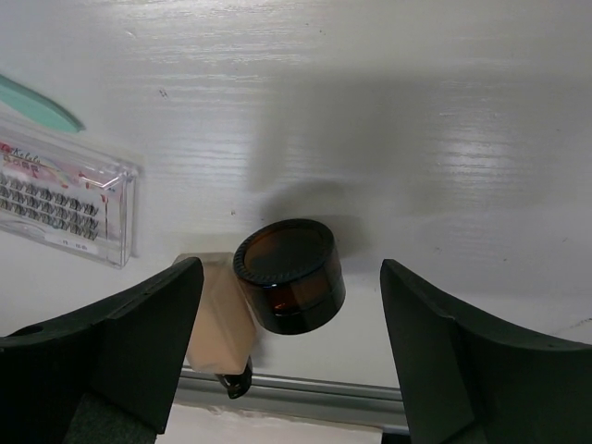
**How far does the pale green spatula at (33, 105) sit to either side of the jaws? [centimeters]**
Close to 12 cm left.

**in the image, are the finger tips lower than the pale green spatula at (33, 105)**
Yes.

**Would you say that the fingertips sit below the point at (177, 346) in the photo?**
No.

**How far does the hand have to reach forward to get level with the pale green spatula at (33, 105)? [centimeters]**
6 cm.

